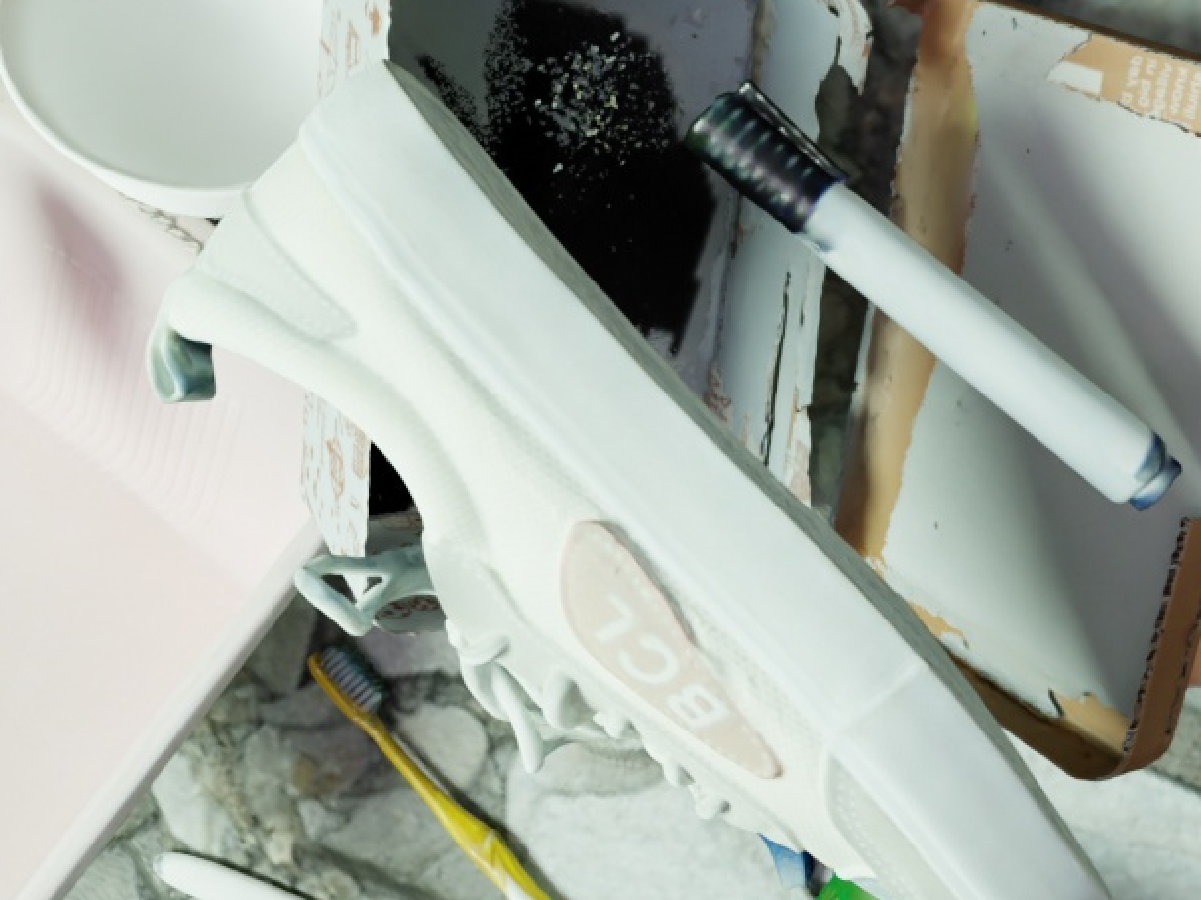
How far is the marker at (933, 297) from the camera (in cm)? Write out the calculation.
Edges: (708, 107), (1161, 497)
Real span parallel to the image plane ≈ 13.0 cm
Span in the image = √((1161 − 708)² + (497 − 107)²) = 598 px
Focal length ≈ 1820 px
Distance from the camera = focal length × real span / span in the image = 1820 × 13.0 / 598 = 39.6 cm
